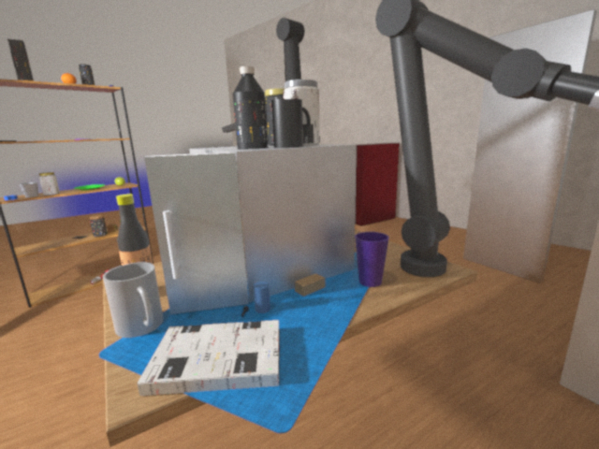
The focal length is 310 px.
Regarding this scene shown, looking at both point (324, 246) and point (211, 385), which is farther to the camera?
point (324, 246)

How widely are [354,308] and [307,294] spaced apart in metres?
0.11

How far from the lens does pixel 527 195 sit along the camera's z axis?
194.2 cm

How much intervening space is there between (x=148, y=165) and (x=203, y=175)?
93 mm

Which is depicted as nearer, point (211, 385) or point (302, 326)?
point (211, 385)

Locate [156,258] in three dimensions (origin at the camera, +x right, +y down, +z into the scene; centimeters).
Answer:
(-118.4, 28.3, 260.1)

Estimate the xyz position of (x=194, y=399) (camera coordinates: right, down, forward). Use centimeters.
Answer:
(-14.8, 24.6, 44.0)

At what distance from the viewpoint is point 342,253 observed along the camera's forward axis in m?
0.78

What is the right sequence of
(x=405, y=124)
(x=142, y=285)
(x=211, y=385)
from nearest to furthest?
(x=211, y=385) < (x=142, y=285) < (x=405, y=124)

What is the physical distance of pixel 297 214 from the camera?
68.2cm

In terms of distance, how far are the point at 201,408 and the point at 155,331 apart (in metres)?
0.75

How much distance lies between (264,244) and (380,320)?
0.914 ft

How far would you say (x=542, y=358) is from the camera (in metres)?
1.33

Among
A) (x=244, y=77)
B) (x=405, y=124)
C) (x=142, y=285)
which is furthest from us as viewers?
(x=405, y=124)

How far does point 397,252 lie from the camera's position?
924 mm

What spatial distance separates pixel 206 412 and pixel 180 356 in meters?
0.82

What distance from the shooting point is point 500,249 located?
7.013 feet

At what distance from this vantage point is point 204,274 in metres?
0.62

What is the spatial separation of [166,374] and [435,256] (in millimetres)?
632

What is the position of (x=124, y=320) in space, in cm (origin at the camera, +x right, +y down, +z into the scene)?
(-30.8, 16.9, 55.3)

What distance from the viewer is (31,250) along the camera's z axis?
190.3 centimetres

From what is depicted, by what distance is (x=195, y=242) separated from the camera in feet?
1.97
